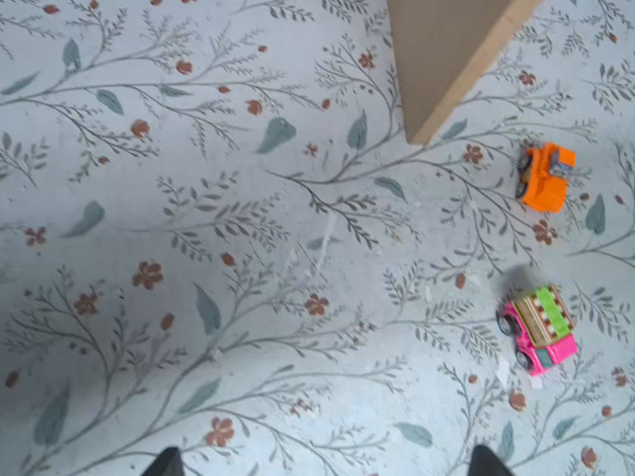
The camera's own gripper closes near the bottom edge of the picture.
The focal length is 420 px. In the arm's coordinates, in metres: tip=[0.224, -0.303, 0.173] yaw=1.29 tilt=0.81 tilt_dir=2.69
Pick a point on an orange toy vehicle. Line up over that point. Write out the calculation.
Orange toy vehicle: at (548, 162)
Spot straight below the gripper: (270, 419)
Offset right in the picture ≈ 0.192 m
Offset up in the picture ≈ 0.158 m
Picture right, in the arm's axes = (cos(yaw), sin(yaw)) = (cos(1.29), sin(1.29)) = (0.277, 0.961)
Picture up, in the arm's axes = (-sin(yaw), cos(yaw)) = (-0.961, 0.277)
Move = offset right × picture right + offset up × picture up = 0.192 × (0.277, 0.961) + 0.158 × (-0.961, 0.277) = (-0.099, 0.228) m
Target = tip + move = (0.224, -0.303) + (-0.099, 0.228) = (0.125, -0.075) m
Distance to move = √((-0.099)² + 0.228²) = 0.249 m
Already lined up (within 0.02 m)? 0.249 ≥ 0.02, so no
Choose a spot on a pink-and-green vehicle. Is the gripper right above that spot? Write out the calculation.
Pink-and-green vehicle: at (535, 319)
Spot straight below the gripper: (270, 419)
Offset right in the picture ≈ 0.159 m
Offset up in the picture ≈ 0.053 m
Picture right, in the arm's axes = (cos(yaw), sin(yaw)) = (cos(1.29), sin(1.29)) = (0.277, 0.961)
Picture up, in the arm's axes = (-sin(yaw), cos(yaw)) = (-0.961, 0.277)
Move = offset right × picture right + offset up × picture up = 0.159 × (0.277, 0.961) + 0.053 × (-0.961, 0.277) = (-0.007, 0.167) m
Target = tip + move = (0.224, -0.303) + (-0.007, 0.167) = (0.217, -0.136) m
Distance to move = √((-0.007)² + 0.167²) = 0.167 m
Lined up (within 0.02 m)? 0.167 ≥ 0.02, so no
